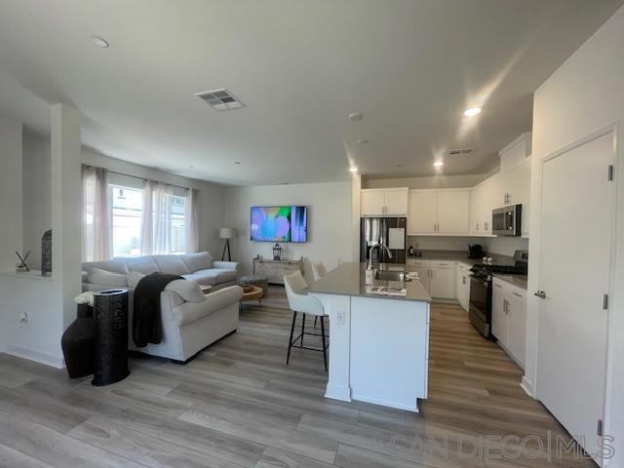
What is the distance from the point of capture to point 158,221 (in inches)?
211

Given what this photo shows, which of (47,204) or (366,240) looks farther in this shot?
(366,240)

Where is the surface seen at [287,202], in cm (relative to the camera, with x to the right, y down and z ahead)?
(-68, -87, 680)

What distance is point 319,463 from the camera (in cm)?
156

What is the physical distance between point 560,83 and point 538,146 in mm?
503

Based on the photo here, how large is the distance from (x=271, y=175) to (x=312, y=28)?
166 inches

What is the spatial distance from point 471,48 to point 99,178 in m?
5.37

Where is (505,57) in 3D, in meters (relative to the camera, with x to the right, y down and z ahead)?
(1.38, -1.26, 1.77)

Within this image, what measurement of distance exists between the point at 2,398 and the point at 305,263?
5.20 metres

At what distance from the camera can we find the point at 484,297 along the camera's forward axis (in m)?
3.40

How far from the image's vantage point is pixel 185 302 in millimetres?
2705

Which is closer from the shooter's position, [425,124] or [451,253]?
[425,124]

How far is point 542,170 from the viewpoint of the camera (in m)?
2.17

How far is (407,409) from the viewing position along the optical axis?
2027 mm

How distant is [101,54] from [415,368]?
3.34m

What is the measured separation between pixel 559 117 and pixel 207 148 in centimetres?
403

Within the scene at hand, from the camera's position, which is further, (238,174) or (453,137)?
(238,174)

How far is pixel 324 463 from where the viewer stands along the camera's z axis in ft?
5.14

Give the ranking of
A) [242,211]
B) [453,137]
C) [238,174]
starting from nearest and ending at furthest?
[453,137], [238,174], [242,211]

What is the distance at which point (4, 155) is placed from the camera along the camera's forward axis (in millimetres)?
2990

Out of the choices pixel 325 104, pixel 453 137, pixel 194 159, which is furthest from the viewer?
pixel 194 159

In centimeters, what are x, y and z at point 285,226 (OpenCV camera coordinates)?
(-72, -20, 667)

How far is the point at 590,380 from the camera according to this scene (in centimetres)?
161
